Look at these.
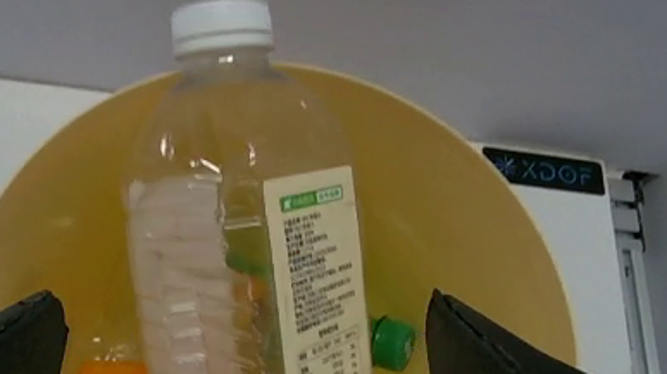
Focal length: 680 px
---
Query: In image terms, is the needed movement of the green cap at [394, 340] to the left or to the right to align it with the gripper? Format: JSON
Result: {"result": "left"}
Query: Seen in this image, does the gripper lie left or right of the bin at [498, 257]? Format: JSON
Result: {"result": "left"}
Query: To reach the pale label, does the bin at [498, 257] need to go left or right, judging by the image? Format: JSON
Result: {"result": "left"}
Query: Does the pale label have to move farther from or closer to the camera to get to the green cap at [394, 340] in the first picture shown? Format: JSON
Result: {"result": "farther"}
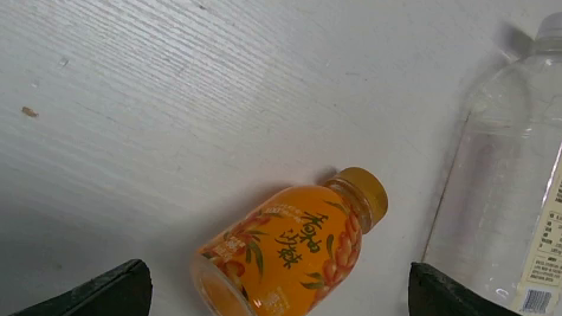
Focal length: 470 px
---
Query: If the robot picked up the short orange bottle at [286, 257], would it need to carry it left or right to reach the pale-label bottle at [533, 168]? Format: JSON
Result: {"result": "right"}
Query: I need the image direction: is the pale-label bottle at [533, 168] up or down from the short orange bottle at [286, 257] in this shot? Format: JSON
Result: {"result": "up"}
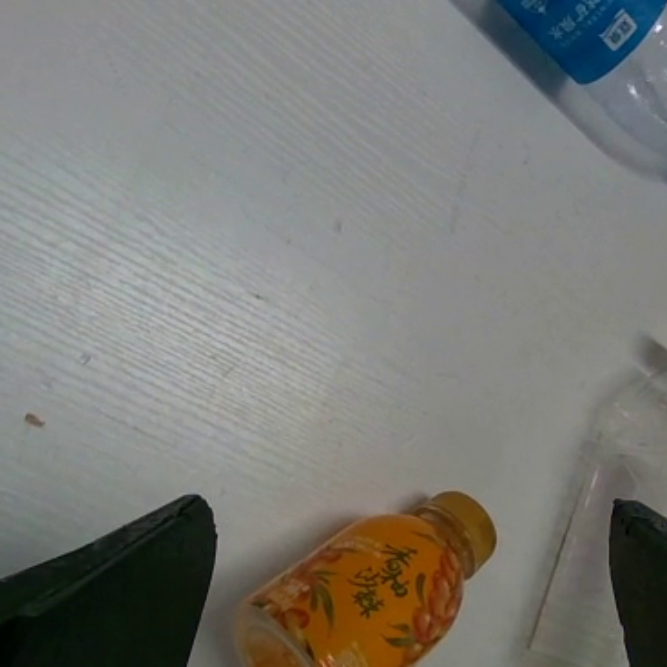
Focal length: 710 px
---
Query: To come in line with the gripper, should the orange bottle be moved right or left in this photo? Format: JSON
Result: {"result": "right"}
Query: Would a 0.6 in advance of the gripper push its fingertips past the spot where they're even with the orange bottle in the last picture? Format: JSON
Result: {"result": false}
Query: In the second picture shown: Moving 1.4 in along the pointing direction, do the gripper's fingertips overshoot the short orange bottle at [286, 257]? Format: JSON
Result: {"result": false}
